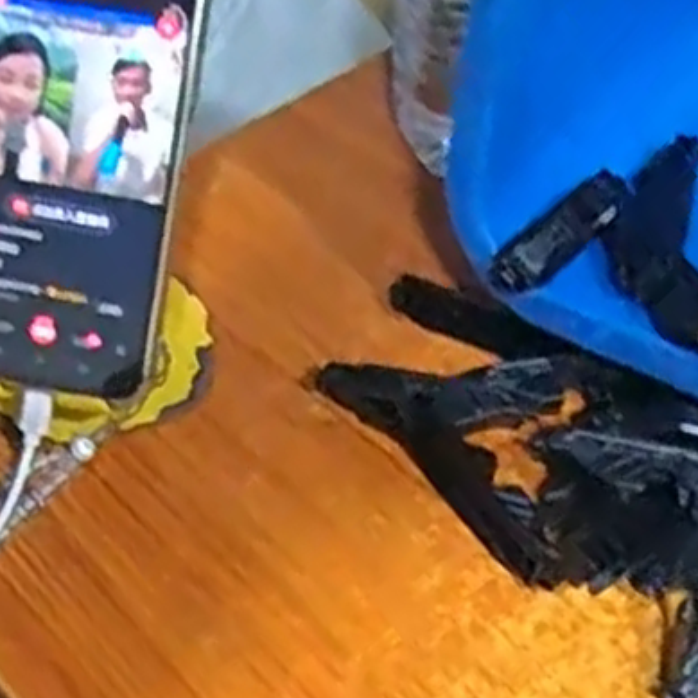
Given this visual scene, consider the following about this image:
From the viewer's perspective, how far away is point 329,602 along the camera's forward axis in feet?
1.269

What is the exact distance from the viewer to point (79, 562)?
1.300 feet

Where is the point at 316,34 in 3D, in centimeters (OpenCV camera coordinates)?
(-2.5, -23.8, 88.9)

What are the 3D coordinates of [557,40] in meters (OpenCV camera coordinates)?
(0.072, -0.107, 0.412)

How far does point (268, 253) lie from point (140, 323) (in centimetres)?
10.3

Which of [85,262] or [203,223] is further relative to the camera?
[203,223]

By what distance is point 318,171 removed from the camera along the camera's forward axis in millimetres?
546

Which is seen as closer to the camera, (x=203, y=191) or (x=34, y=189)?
(x=34, y=189)

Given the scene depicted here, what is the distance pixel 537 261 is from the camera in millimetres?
418

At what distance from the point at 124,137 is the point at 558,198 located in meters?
0.161

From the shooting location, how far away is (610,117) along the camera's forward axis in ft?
1.491

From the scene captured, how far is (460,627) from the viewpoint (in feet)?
1.276

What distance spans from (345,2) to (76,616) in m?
0.646

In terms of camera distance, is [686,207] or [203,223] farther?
[203,223]

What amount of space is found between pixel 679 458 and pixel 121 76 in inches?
8.89

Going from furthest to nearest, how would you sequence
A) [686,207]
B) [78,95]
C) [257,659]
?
[686,207]
[78,95]
[257,659]

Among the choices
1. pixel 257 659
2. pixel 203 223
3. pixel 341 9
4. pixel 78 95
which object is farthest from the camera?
pixel 341 9

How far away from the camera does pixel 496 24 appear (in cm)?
38.6

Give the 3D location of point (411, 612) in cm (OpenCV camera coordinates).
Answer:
(2.1, 8.7, 39.0)

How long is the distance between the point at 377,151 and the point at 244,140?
6.3cm

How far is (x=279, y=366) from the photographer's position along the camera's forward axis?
480 millimetres

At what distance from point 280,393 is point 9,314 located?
0.111 metres

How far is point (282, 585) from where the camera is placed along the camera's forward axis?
0.389 meters
